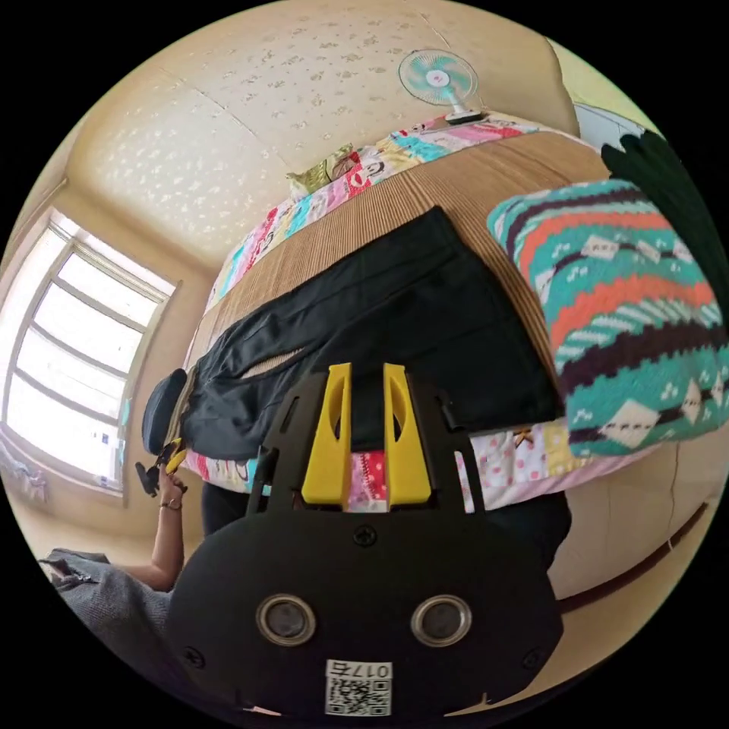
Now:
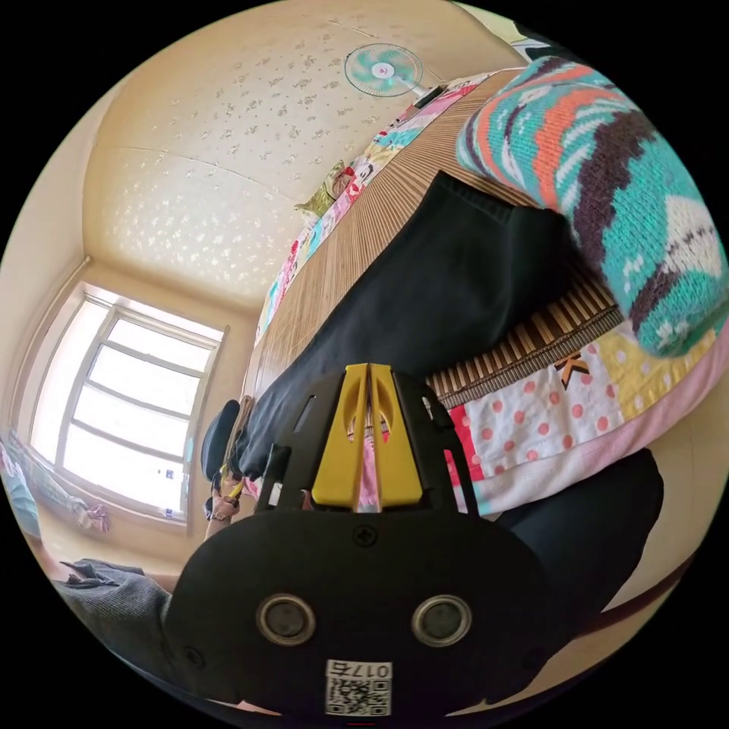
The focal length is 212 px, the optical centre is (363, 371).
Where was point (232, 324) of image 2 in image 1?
[185, 280]
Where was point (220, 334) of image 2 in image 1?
[171, 288]
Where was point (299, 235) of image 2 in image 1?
[281, 204]
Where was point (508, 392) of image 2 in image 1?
[478, 442]
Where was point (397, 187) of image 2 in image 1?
[407, 199]
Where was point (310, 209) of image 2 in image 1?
[302, 182]
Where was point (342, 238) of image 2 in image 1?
[334, 227]
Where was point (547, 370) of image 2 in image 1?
[507, 434]
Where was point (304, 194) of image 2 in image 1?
[300, 164]
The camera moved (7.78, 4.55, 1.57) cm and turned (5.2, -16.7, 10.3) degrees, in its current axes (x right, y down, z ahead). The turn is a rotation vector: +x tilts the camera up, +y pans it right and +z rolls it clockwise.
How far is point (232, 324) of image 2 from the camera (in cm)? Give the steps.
Match in image 1: (185, 280)
Lens distortion: too large to triangulate
Depth ~ 177.0 cm
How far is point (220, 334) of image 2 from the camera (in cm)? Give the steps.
Match in image 1: (171, 288)
Lens distortion: too large to triangulate
Depth ~ 170.8 cm
